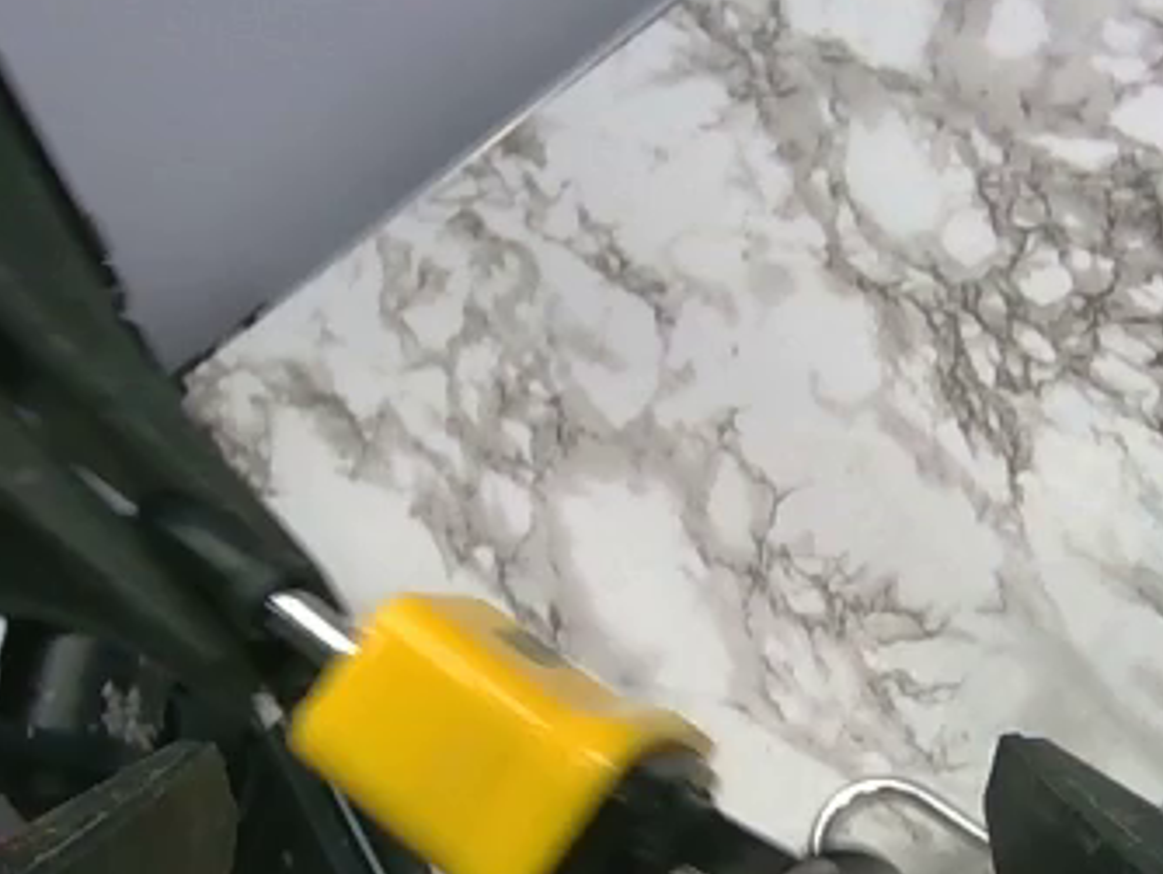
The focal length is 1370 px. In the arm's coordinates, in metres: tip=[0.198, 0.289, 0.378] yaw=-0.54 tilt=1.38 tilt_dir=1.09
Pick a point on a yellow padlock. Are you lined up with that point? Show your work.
Yellow padlock: pixel (450, 726)
Where the gripper would land if lowered vertically: (608, 773)
Offset right in the image: about -0.014 m
Offset up in the image: about 0.003 m
Image right, in the arm's axes = (cos(yaw), sin(yaw)) = (cos(-0.54), sin(-0.54)) = (0.858, -0.514)
Image up, in the arm's axes = (-sin(yaw), cos(yaw)) = (0.514, 0.858)
Move = offset right * image right + offset up * image up = -0.014 * (0.858, -0.514) + 0.003 * (0.514, 0.858) = (-0.010, 0.010) m
Target = tip + move = (0.198, 0.289) + (-0.010, 0.010) = (0.188, 0.299) m
Distance to move = sqrt((-0.010)^2 + 0.010^2) = 0.014 m
Lined up (within 0.02 m)? 0.014 < 0.02, so yes
